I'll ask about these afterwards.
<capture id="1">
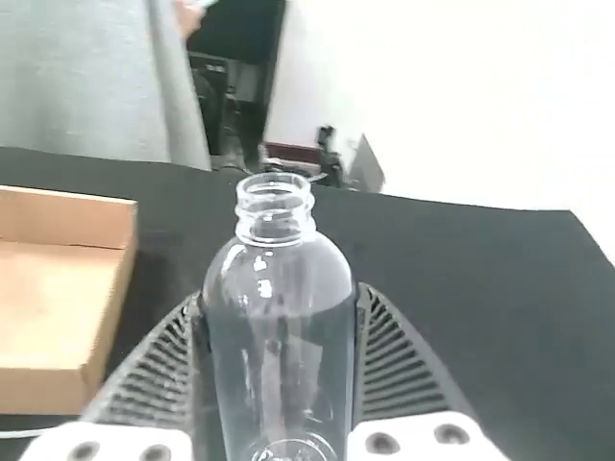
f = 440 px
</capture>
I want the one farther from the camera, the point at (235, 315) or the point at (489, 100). The point at (489, 100).
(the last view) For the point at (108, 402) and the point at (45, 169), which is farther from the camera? The point at (45, 169).
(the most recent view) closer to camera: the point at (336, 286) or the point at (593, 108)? The point at (336, 286).
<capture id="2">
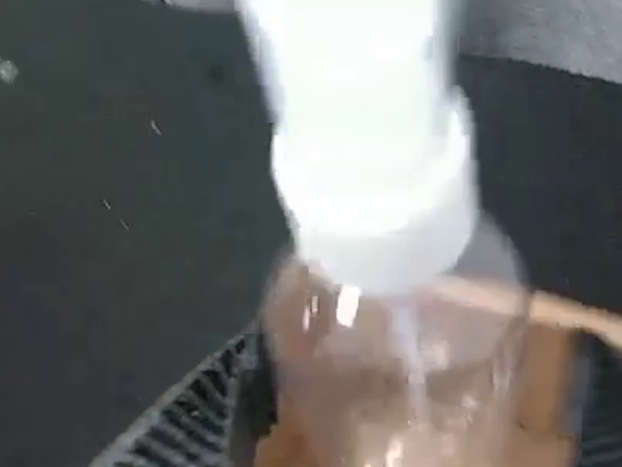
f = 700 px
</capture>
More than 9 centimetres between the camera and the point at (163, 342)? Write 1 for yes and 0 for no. 1
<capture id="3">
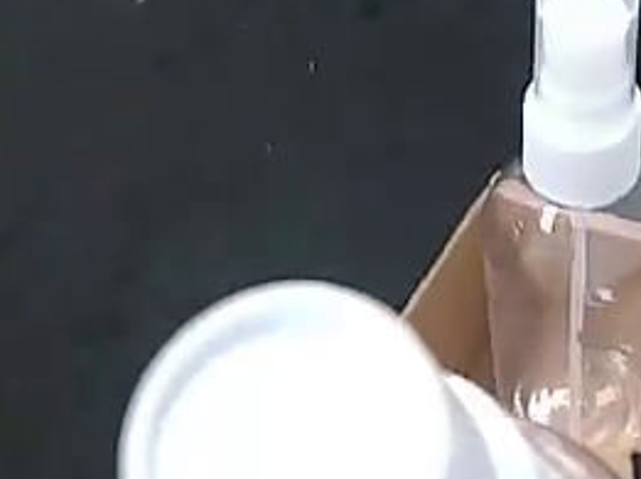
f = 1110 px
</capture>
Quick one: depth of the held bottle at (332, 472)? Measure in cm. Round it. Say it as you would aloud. Seven centimetres.
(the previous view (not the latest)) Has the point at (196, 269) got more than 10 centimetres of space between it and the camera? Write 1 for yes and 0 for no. 1
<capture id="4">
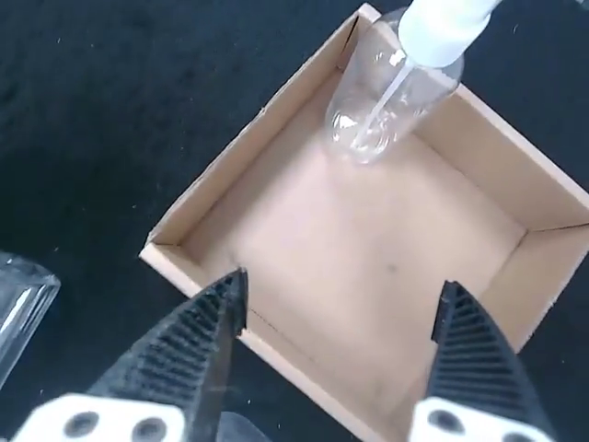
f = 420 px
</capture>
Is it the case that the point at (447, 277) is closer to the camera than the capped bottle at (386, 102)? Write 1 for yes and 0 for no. 0
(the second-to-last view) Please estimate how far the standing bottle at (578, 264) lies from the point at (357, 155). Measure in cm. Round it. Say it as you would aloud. Fourteen centimetres.
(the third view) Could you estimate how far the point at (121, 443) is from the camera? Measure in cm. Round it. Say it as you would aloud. Thirty-one centimetres.
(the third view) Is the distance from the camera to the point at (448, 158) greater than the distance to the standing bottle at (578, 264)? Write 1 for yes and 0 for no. 1
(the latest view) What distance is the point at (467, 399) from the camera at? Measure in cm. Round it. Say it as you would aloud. Eight centimetres.
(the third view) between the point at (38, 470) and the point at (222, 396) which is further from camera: The point at (38, 470).
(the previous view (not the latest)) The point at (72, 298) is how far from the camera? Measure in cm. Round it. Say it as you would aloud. Thirty-five centimetres.
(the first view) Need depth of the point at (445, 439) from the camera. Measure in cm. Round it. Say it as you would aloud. Eight centimetres.
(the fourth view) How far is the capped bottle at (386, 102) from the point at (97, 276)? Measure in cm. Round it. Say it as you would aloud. Seventeen centimetres.
